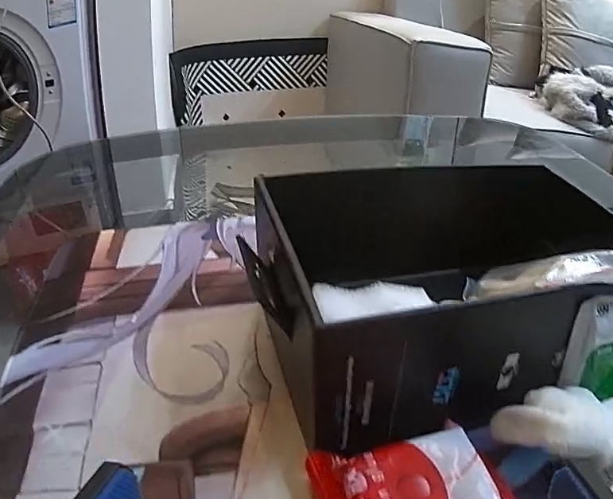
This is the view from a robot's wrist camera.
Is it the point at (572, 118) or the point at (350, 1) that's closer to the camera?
the point at (572, 118)
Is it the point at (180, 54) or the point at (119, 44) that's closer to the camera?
the point at (119, 44)
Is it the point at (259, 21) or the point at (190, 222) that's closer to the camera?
the point at (190, 222)
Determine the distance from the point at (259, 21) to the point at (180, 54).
282 millimetres
